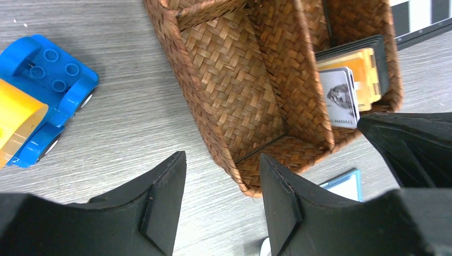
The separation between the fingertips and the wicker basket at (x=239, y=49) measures 0.138m.
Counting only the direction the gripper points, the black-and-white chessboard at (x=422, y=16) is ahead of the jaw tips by 0.196m.
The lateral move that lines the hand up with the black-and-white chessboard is 0.240m right.
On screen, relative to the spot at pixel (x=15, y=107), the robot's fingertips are lower.
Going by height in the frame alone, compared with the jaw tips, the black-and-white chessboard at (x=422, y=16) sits higher.
